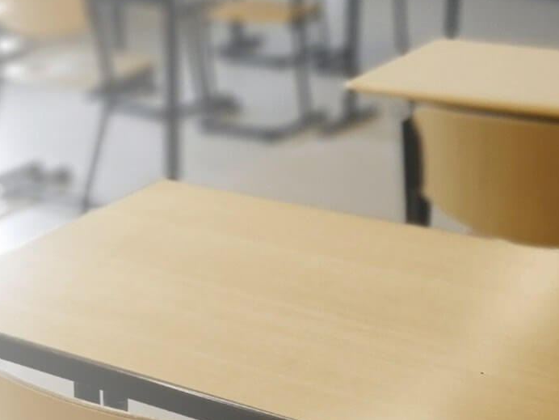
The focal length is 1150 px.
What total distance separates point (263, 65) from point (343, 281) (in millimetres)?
4117

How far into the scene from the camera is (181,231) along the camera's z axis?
53.0 inches

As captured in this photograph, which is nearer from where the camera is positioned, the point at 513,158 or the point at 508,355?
the point at 508,355

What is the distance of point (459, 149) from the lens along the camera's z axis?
178cm

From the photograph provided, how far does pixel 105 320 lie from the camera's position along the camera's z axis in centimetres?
112

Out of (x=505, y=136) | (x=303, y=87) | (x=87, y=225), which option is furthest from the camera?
(x=303, y=87)

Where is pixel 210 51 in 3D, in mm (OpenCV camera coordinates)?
(-334, -766, 5545)

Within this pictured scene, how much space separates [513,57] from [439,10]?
4.67 m

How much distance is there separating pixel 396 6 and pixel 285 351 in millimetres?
5244

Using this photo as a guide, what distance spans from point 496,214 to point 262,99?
2.98 metres

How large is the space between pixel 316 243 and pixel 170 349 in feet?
1.01

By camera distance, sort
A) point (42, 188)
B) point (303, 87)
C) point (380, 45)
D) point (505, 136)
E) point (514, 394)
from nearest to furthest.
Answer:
point (514, 394)
point (505, 136)
point (42, 188)
point (303, 87)
point (380, 45)

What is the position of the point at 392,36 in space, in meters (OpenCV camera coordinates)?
(0.58, -0.90, 6.05)

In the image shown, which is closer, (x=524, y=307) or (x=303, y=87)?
(x=524, y=307)

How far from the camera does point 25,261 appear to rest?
125 cm

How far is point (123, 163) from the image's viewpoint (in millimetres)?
3877

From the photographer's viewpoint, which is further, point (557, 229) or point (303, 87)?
point (303, 87)

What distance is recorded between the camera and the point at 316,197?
360 centimetres

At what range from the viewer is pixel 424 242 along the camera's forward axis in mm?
1333

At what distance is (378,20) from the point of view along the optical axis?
6.49 m

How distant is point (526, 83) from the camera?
79.7 inches

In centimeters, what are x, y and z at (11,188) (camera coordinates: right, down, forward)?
(-84, -6, 355)

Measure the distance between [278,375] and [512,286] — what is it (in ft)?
1.02
